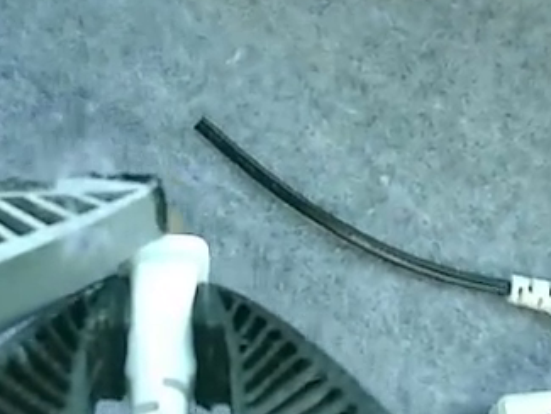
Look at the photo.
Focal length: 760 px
<question>Please compute the straight-line distance between the point at (x=370, y=241) and the white two-prong plug at pixel (x=161, y=377). (Unit: millimeters) A rough figure will do. Spell it out.</question>
<answer>one hundred sixty-five millimetres</answer>
<question>Please compute the straight-line distance between the point at (x=297, y=192) and the point at (x=387, y=90). (Unit: millimeters) A rough figure will do. Spell it out.</question>
<answer>fifty-five millimetres</answer>
<question>Please compute the straight-line distance between the point at (x=297, y=123) and the point at (x=248, y=265). (Unit: millimeters) A rough figure will do. Spell it out.</question>
<answer>fifty-five millimetres</answer>
<question>Please compute the straight-line distance between the point at (x=239, y=282) and the point at (x=453, y=384). (Unit: millimeters) A rough figure will do. Spell it out.</question>
<answer>eighty-one millimetres</answer>
<question>Camera-to-white two-prong plug at pixel (x=161, y=377) range, in millimeters? A rough figure will do. Spell it out.</question>
<answer>one hundred sixteen millimetres</answer>
<question>distance from camera to the point at (x=453, y=384), in millimeters? A rough figure will do. Spell it out.</question>
<answer>two hundred seventy-four millimetres</answer>
<question>How far back from the lens is the point at (x=297, y=123), in millimeters? A rough figure will do. Spell it out.</question>
<answer>two hundred seventy-nine millimetres</answer>
